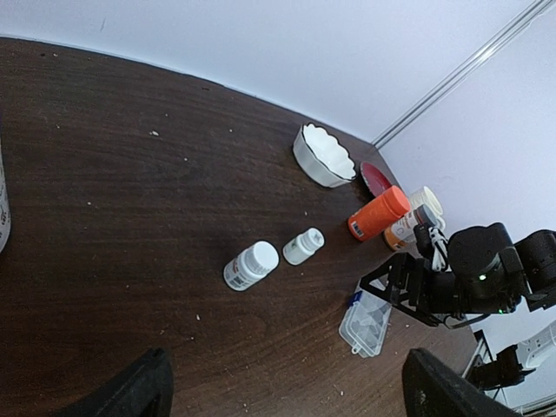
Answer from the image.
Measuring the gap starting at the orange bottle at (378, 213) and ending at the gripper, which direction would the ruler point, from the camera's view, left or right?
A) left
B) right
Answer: A
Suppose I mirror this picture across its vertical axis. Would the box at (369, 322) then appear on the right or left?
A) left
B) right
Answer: A
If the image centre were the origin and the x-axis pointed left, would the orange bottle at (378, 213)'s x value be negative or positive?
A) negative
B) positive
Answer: A
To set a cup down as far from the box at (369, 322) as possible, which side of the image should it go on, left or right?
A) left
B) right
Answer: A
